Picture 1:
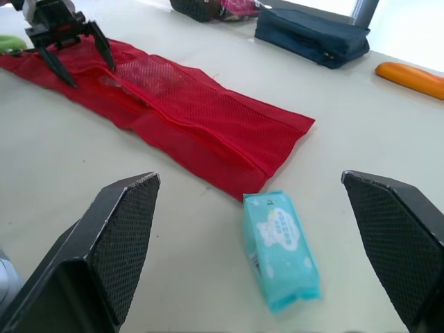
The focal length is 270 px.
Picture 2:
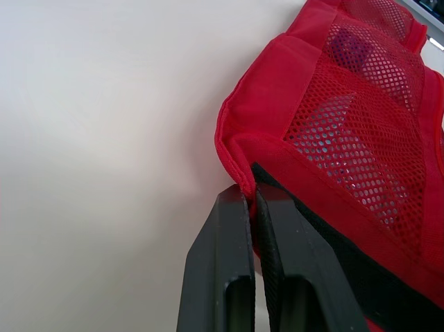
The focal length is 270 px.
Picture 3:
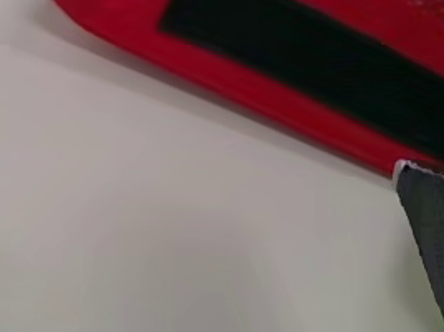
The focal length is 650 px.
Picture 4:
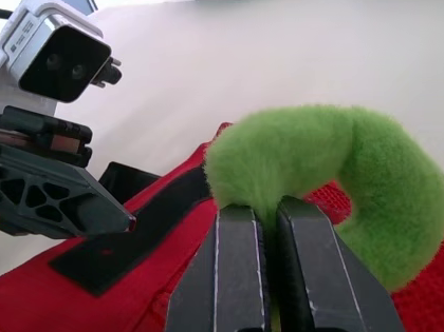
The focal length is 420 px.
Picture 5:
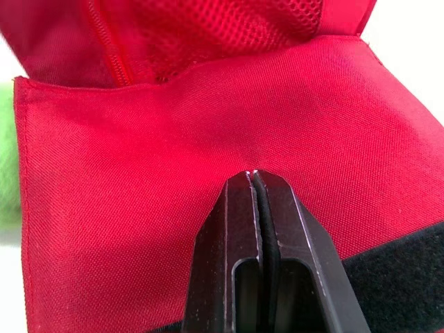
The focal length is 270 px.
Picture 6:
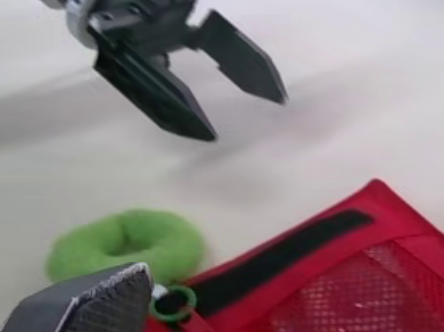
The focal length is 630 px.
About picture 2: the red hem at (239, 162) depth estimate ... 9.2 cm.
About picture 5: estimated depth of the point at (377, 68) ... 12.4 cm.
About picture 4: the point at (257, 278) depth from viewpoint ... 6.5 cm.
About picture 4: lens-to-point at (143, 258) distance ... 16.9 cm.
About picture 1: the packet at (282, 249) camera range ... 20.4 cm.
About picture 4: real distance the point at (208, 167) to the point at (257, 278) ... 4.1 cm.
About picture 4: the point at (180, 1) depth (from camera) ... 65.1 cm.
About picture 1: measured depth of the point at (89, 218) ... 6.5 cm.
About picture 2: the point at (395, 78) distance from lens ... 18.9 cm.
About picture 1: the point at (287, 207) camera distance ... 23.5 cm.
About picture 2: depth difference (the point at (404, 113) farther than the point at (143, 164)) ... 7.0 cm.
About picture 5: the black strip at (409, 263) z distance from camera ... 8.3 cm.
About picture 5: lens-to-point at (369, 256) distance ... 8.4 cm.
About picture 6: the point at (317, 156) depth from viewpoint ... 38.2 cm.
